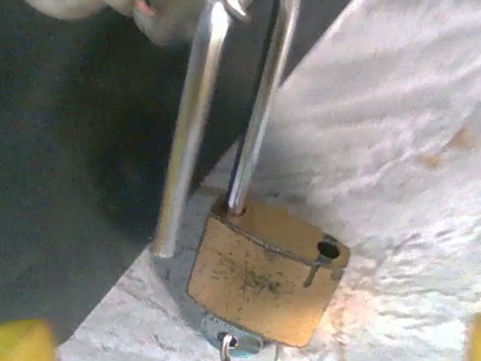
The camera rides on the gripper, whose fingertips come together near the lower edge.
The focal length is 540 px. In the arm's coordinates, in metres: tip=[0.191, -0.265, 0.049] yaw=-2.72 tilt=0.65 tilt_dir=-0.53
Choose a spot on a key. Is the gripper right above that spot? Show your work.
Key: pixel (246, 352)
Going straight down, the gripper lands at: (299, 319)
Offset right in the picture ≈ -0.018 m
Offset up in the picture ≈ -0.013 m
Picture right, in the arm's axes = (cos(yaw), sin(yaw)) = (cos(-2.72), sin(-2.72)) = (-0.912, -0.409)
Picture up, in the arm's axes = (-sin(yaw), cos(yaw)) = (0.409, -0.912)
Move = offset right · picture right + offset up · picture up = -0.018 · (-0.912, -0.409) + (-0.013) · (0.409, -0.912) = (0.011, 0.019) m
Goal = tip + move = (0.191, -0.265) + (0.011, 0.019) = (0.202, -0.246) m
Length of the move = √(0.011² + 0.019²) = 0.022 m
Lined up (within 0.02 m)? 0.022 ≥ 0.02, so no
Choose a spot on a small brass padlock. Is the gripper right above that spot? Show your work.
Small brass padlock: pixel (267, 271)
Going straight down, the gripper lands at: (299, 319)
Offset right in the picture ≈ -0.004 m
Offset up in the picture ≈ 0.011 m
Picture right, in the arm's axes = (cos(yaw), sin(yaw)) = (cos(-2.72), sin(-2.72)) = (-0.912, -0.409)
Picture up, in the arm's axes = (-sin(yaw), cos(yaw)) = (0.409, -0.912)
Move = offset right · picture right + offset up · picture up = -0.004 · (-0.912, -0.409) + 0.011 · (0.409, -0.912) = (0.008, -0.008) m
Goal = tip + move = (0.191, -0.265) + (0.008, -0.008) = (0.199, -0.273) m
Length of the move = √(0.008² + (-0.008)²) = 0.011 m
Lined up (within 0.02 m)? 0.011 < 0.02, so yes
